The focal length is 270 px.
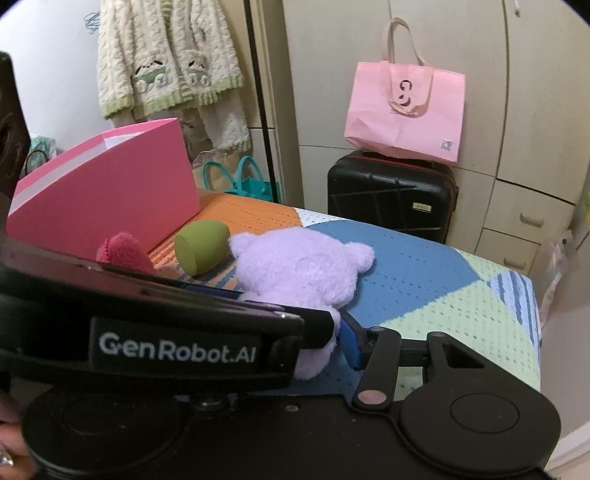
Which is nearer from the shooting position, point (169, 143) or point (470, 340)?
point (470, 340)

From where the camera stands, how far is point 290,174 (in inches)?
46.52

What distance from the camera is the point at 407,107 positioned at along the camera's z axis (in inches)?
23.61

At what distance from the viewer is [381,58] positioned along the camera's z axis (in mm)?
631

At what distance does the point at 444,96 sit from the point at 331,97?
38.3 centimetres

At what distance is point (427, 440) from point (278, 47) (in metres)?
1.262

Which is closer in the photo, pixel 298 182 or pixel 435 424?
pixel 435 424

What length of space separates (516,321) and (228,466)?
0.684 feet

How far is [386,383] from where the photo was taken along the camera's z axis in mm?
63

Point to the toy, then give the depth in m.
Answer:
(298,270), 0.144 m

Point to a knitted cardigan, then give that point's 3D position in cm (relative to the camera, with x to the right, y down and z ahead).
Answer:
(166, 63), at (-43.3, -67.4, 71.1)

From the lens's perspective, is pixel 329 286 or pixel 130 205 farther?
pixel 130 205

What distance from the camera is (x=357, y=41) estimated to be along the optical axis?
0.627m

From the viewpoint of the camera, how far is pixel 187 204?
28.1 centimetres

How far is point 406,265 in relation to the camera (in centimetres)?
20.4

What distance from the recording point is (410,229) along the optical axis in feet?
2.249

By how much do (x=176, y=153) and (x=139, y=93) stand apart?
0.766 meters

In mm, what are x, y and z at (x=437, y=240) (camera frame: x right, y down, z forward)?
(396, -43, 666)

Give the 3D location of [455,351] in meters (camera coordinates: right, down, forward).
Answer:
(0.058, 0.034, 0.080)
